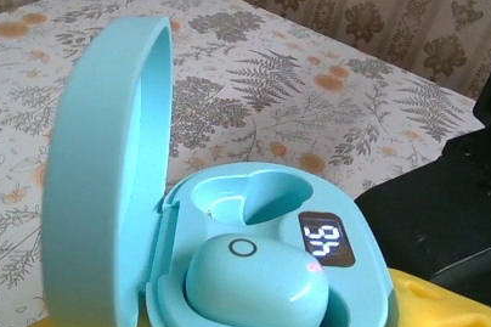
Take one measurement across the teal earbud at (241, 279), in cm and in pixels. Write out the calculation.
Real span ≈ 2.1 cm
Edges: (190, 262), (326, 307)
Span in the image = sqrt((326 - 190)^2 + (307 - 262)^2) = 143 px
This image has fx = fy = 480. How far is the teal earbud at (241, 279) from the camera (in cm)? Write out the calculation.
Distance = focal length * real span / span in the image = 480 * 2.1 / 143 = 7.0 cm
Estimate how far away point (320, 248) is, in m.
0.081
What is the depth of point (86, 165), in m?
0.052
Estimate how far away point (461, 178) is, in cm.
16.8
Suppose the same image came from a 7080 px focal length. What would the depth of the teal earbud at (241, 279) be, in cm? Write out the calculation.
Distance = focal length * real span / span in the image = 7080 * 2.1 / 143 = 104.0 cm
